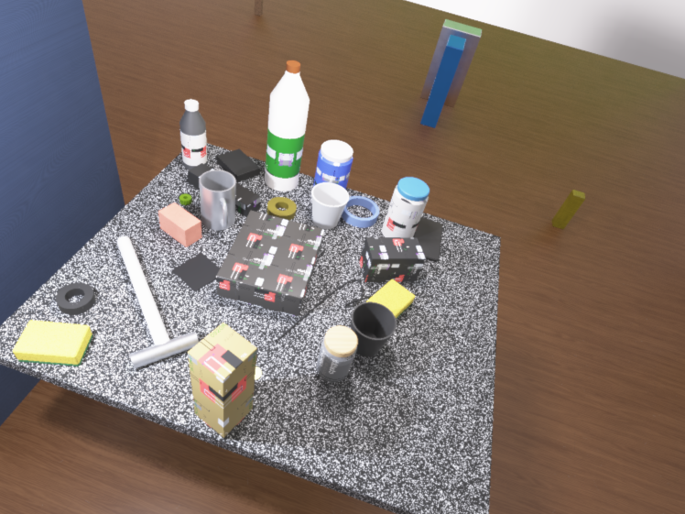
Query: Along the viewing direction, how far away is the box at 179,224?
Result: about 94.5 centimetres
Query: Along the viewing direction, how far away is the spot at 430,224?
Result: about 116.4 centimetres
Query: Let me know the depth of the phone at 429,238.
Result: about 112.3 centimetres
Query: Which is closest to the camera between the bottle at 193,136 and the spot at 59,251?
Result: the bottle at 193,136
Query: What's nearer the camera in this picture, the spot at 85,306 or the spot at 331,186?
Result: the spot at 85,306
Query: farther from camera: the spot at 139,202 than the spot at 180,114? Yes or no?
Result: no
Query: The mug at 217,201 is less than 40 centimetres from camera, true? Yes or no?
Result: no
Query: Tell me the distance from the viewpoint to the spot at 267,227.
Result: about 97.3 centimetres
